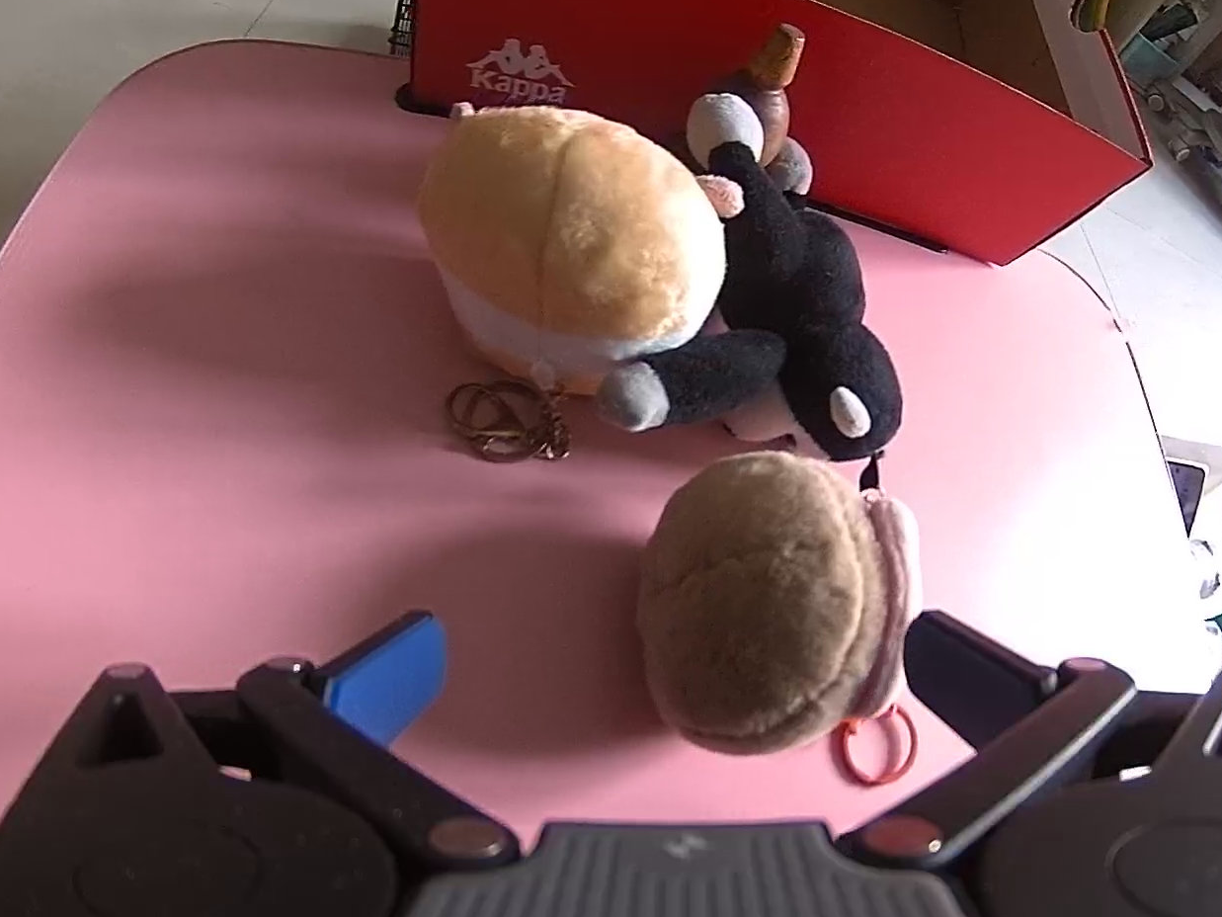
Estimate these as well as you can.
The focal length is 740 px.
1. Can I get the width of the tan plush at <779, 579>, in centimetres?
Around 7.2 cm
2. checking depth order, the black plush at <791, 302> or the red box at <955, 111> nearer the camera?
The black plush
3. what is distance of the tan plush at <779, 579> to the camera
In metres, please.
Around 0.169 m
